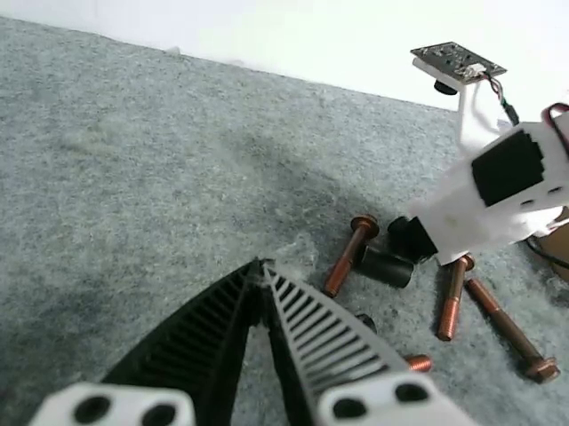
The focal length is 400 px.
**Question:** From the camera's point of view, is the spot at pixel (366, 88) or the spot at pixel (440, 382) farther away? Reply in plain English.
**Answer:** That would be the spot at pixel (366, 88).

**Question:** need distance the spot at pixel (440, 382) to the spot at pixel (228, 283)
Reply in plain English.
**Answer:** 16 centimetres or so.

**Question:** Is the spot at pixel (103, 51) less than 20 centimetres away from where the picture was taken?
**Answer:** nope

